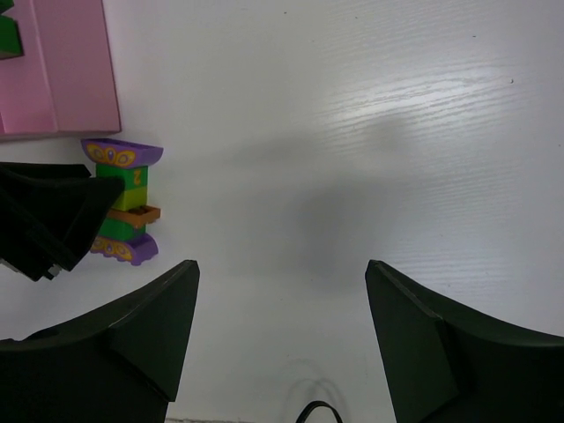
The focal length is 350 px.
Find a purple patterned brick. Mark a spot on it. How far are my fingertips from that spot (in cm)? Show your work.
Where the fingertips would meet: at (281, 266), depth ≈ 14.9 cm
Purple patterned brick: at (118, 153), depth ≈ 29.6 cm
Forward = object depth - fingertip depth = 29.6 - 14.9 = 14.7 cm
Right of the fingertips ≈ -14.3 cm
Down from the fingertips ≈ -7.5 cm
Total distance = sqrt(forward^2 + right^2 + down^2) = sqrt(14.7^2 + (-14.3)^2 + (-7.5)^2) = 21.8 cm
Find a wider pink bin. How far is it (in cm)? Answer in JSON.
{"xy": [57, 88], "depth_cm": 25.7}
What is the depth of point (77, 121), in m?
0.276
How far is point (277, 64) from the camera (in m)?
0.275
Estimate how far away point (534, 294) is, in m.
0.265
